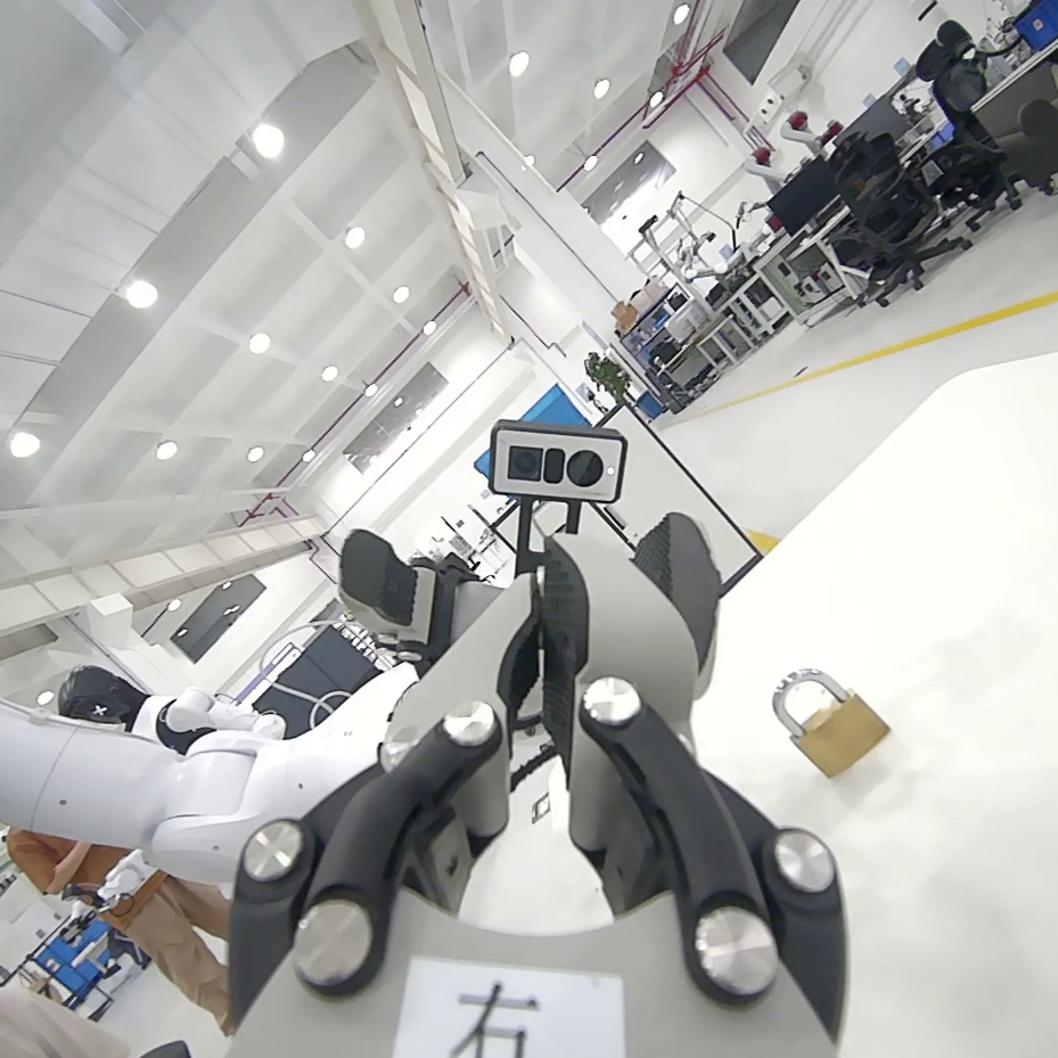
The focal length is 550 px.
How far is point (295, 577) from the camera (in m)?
6.27
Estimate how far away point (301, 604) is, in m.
6.25
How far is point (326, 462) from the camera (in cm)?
632.0
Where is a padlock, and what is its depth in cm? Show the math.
Location: (844, 728)
Edge pixels: (796, 745), (849, 692)
Size in pixels = sqrt((849 - 796)**2 + (745 - 692)**2) = 75 px
True size ~ 4.0 cm
Distance = focal length * true size / size in pixels = 550 * 4.0 / 75 = 29.3 cm
